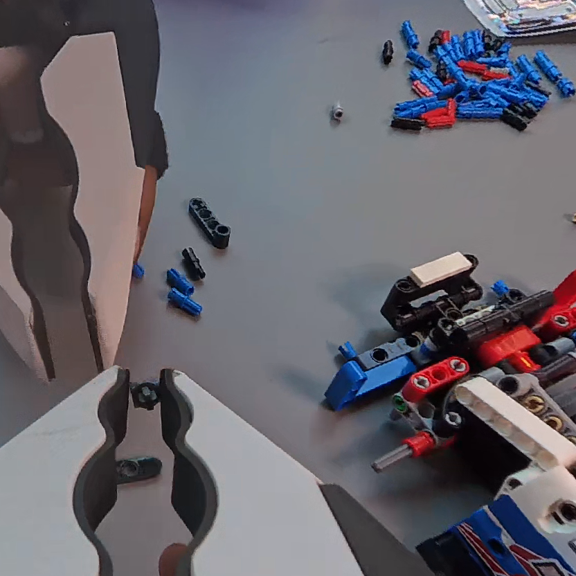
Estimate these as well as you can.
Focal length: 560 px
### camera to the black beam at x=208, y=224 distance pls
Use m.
Around 0.271 meters.

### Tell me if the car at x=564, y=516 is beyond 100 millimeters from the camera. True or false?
true

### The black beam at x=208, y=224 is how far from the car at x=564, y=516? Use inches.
Roughly 7.1 inches.

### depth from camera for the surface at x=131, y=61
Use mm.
That's 187 millimeters.

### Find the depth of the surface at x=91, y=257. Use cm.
Roughly 17.0 centimeters.

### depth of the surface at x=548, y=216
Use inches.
Estimated at 12.8 inches.

